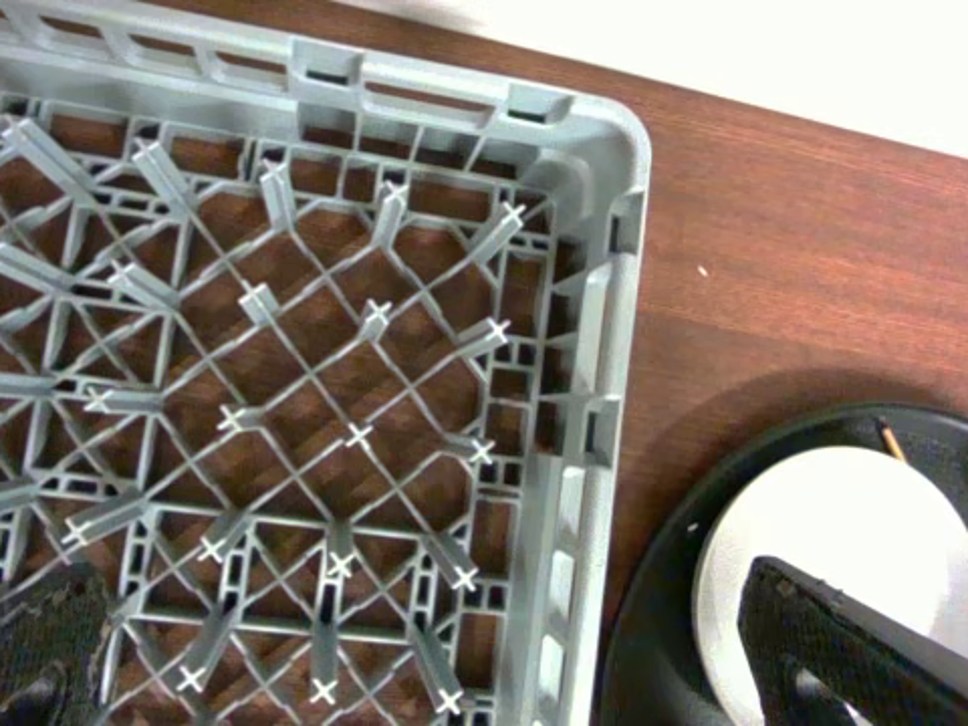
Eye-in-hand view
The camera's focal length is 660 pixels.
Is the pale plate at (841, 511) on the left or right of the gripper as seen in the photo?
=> right
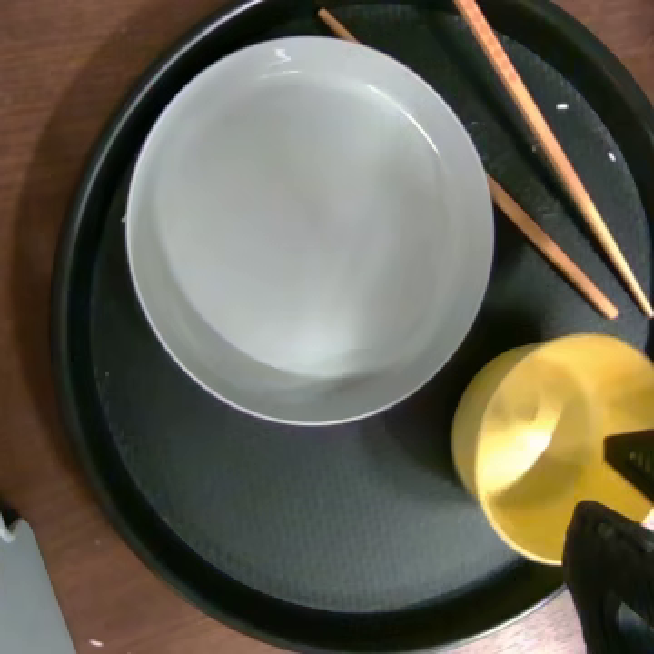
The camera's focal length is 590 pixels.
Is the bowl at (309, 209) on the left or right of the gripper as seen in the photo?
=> right
